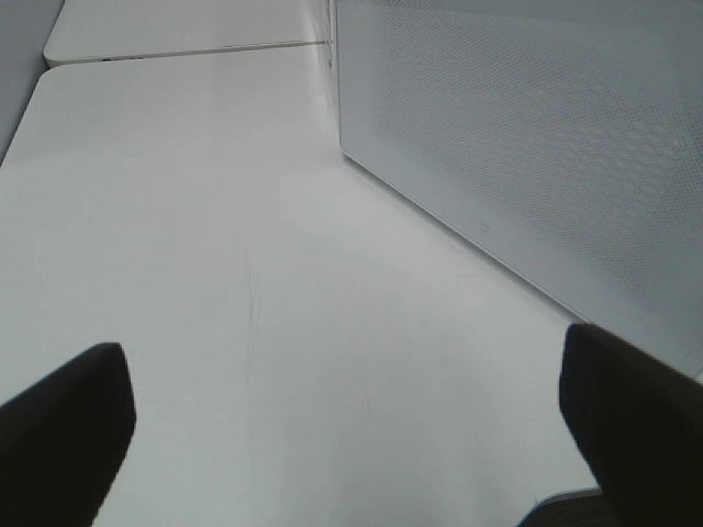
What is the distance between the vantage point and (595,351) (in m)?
0.106

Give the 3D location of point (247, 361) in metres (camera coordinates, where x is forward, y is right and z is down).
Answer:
(0.397, -0.074, 0.089)

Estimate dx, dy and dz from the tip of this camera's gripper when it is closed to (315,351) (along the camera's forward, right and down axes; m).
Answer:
(0.280, -0.025, 0.051)

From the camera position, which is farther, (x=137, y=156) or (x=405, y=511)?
(x=137, y=156)

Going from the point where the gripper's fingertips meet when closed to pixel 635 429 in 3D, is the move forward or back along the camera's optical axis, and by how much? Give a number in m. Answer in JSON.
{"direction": "back", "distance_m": 0.025}

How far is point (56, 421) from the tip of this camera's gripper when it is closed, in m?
0.057

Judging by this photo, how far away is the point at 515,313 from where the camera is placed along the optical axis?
16.43 inches

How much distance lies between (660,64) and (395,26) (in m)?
0.193

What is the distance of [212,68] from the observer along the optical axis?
26.51 inches

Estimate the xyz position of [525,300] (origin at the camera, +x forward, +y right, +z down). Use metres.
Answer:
(0.425, 0.138, 0.047)

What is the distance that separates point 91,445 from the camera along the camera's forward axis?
10.3cm

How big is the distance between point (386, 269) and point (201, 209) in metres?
0.186

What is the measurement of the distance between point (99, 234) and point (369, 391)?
0.936ft

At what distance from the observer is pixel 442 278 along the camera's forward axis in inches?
17.38

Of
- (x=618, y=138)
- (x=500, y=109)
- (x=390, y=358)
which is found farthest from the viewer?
(x=390, y=358)

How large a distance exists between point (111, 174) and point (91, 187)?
0.024 metres

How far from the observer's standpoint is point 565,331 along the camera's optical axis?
1.331 feet

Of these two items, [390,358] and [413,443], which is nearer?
[413,443]

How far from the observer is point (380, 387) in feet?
1.248

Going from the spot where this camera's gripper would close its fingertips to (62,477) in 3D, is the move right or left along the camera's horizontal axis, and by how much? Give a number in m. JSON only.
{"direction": "left", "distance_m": 0.049}

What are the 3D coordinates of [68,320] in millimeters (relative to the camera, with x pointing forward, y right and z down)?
(428, -220, 63)

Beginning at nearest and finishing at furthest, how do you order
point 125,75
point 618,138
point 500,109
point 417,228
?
point 618,138
point 500,109
point 417,228
point 125,75

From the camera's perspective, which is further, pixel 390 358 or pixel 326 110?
pixel 326 110

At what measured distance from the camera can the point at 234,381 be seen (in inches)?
15.23

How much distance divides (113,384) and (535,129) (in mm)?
296

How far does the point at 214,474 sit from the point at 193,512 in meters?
0.023

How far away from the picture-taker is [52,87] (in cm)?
65.9
